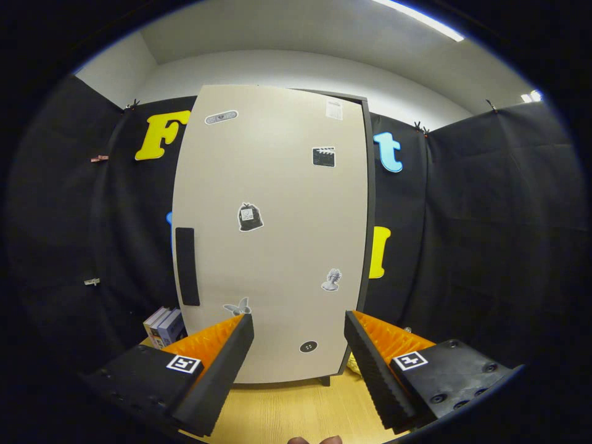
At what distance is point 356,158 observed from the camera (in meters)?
0.377

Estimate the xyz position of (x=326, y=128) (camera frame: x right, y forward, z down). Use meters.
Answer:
(0.060, 0.359, -0.213)

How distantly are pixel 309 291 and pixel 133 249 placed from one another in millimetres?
830

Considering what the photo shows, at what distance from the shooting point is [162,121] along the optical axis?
764mm

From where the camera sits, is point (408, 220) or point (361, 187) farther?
point (408, 220)

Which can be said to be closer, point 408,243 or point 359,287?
point 359,287

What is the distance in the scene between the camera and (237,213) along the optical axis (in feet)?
1.036

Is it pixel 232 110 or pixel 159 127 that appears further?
pixel 159 127

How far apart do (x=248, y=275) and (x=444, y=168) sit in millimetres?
1162

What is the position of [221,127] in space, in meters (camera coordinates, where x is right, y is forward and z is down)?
(-0.129, 0.300, -0.190)

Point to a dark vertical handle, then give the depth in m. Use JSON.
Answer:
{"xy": [187, 266], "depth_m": 0.284}

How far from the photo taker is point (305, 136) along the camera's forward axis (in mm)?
347

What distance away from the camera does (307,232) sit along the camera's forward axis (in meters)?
0.351

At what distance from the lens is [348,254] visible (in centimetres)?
37.4

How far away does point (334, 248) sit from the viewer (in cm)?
36.6

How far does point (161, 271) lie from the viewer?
75.0 cm

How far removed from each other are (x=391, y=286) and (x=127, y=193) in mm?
1491

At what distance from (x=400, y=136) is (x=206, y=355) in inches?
52.08

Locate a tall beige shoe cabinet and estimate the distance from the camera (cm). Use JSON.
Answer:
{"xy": [268, 235], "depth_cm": 33.2}
